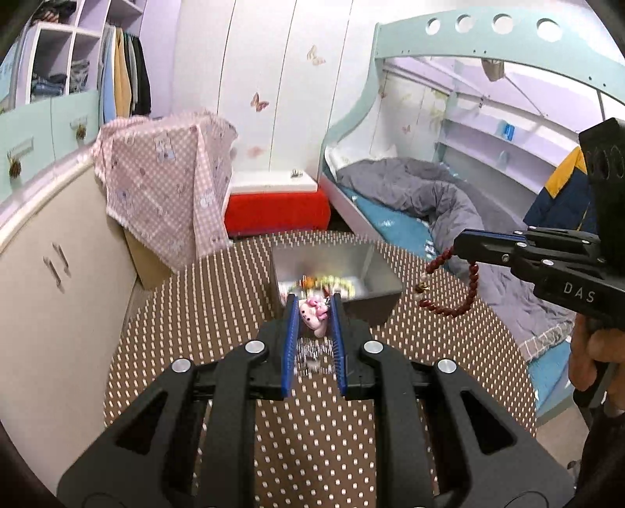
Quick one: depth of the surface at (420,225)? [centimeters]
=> Roughly 117.7 centimeters
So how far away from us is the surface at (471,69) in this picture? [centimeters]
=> Roughly 135.3 centimeters
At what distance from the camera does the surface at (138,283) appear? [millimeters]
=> Roughly 1042 millimeters
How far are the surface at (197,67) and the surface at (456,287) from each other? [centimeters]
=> Roughly 168.8 centimeters
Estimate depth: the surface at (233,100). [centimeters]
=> Roughly 130.5 centimeters
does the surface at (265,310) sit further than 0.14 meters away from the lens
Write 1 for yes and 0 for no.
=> 1
